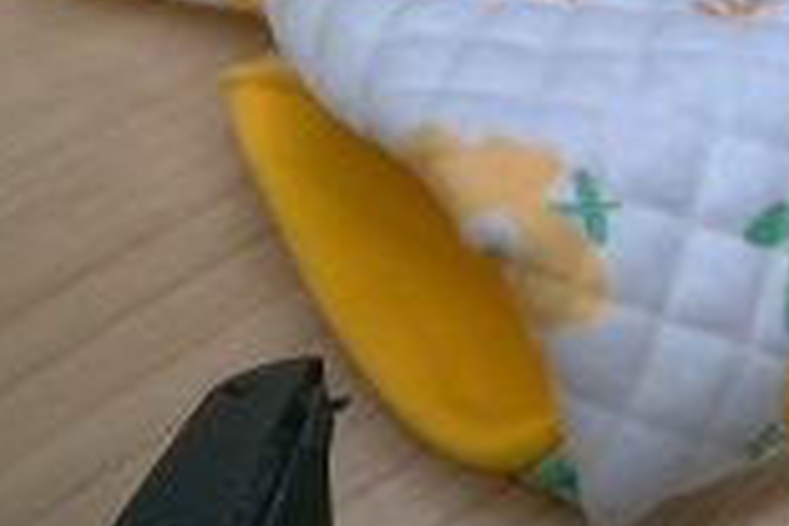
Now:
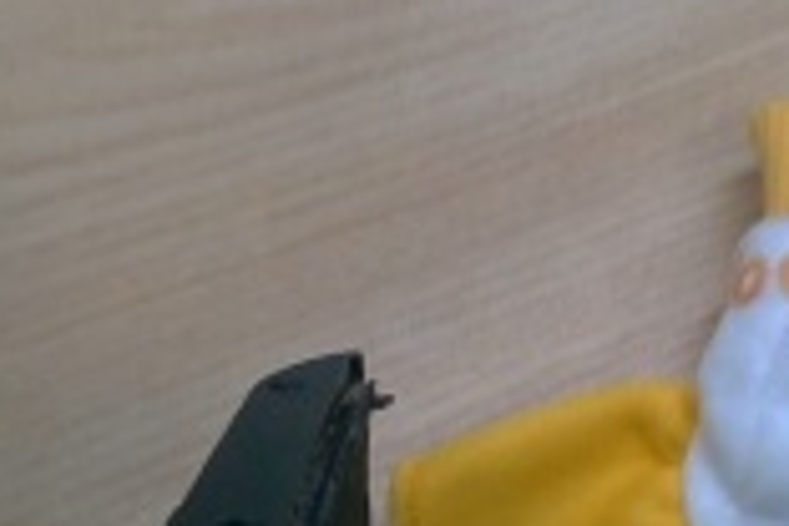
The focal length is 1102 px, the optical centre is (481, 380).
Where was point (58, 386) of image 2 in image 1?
out of view
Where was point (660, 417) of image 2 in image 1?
moved
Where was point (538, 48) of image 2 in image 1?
out of view
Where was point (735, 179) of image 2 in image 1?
out of view
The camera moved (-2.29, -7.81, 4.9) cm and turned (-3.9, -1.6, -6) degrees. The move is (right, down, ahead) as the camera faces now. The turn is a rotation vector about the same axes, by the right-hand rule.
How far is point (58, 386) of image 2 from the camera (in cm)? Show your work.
Same point in image 1: out of view, so can't triangulate
Depth by eye ≈ 13.8 cm
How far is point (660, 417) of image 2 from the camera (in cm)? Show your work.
Same point in image 1: it moved, so can't triangulate
Depth by eye ≈ 10.9 cm
